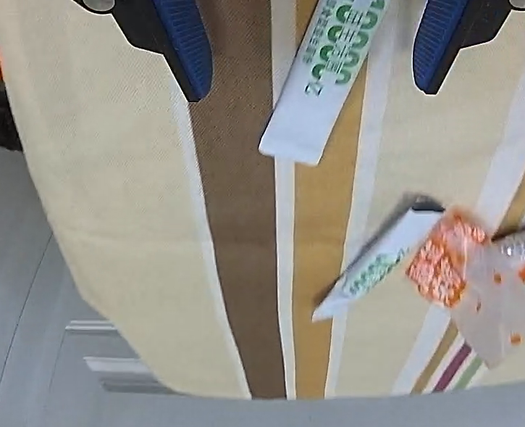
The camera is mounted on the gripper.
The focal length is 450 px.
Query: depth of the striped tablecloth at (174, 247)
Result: I'd estimate 8.3 inches.
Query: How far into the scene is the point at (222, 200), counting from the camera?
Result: Roughly 7.3 inches from the viewpoint.
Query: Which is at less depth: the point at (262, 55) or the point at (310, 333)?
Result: The point at (262, 55) is nearer.
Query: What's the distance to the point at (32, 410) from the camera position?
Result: About 20.7 inches.
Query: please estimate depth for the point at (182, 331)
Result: 10.7 inches or so.
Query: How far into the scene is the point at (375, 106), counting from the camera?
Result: Roughly 5.9 inches from the viewpoint.
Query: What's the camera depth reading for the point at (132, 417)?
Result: It's 20.0 inches away.
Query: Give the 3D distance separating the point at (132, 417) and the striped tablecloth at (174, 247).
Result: The distance is about 15.9 inches.
